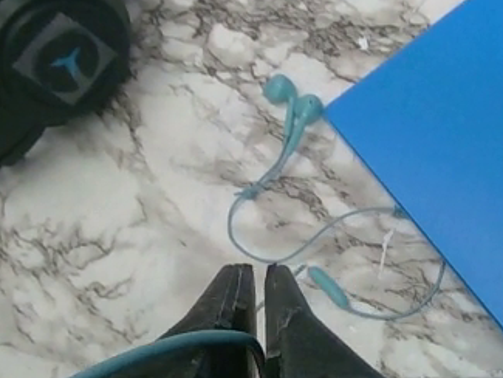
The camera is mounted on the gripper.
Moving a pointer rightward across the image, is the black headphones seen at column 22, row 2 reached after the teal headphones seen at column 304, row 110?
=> No
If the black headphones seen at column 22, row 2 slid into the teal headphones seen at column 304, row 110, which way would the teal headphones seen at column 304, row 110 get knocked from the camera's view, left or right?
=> Right
